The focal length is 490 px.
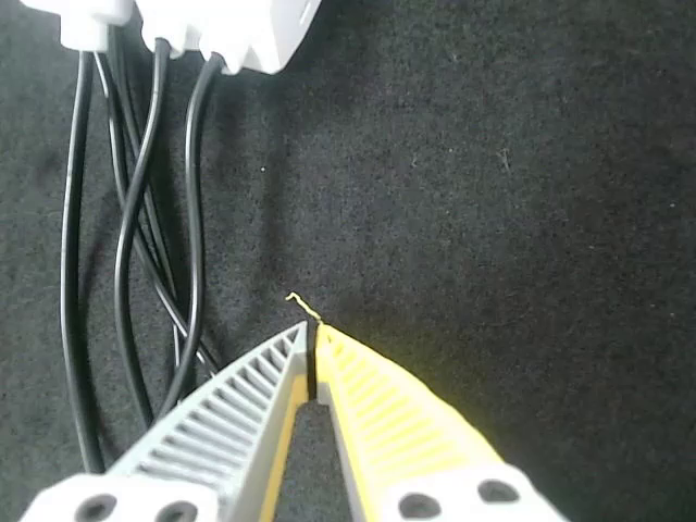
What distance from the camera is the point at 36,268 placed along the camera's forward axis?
0.15 metres

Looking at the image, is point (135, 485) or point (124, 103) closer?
point (135, 485)

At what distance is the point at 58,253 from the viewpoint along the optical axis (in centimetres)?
14.6

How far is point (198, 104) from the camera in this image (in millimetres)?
131

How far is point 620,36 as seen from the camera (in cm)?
13.4

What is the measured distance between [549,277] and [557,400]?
0.03m

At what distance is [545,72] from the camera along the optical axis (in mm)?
135

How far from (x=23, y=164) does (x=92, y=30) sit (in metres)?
0.05

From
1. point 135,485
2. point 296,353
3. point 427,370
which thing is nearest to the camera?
point 135,485

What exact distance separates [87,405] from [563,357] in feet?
0.43

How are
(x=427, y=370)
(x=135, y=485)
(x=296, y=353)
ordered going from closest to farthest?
(x=135, y=485) < (x=296, y=353) < (x=427, y=370)

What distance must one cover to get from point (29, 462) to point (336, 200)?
0.383 feet

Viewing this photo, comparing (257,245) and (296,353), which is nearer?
(296,353)

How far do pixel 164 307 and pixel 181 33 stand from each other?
73 millimetres

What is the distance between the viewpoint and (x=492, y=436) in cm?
12.8

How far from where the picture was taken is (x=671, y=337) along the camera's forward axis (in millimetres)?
126

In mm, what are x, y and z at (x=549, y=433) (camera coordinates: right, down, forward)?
(54, 46, 127)

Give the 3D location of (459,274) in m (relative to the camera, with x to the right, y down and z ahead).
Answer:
(0.033, 0.006, 0.132)

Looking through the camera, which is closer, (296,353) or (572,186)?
(296,353)

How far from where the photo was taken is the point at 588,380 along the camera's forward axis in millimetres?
128

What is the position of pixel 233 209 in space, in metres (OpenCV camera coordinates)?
(-0.029, -0.013, 0.141)

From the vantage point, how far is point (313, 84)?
5.58 inches

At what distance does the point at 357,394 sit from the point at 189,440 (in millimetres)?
33
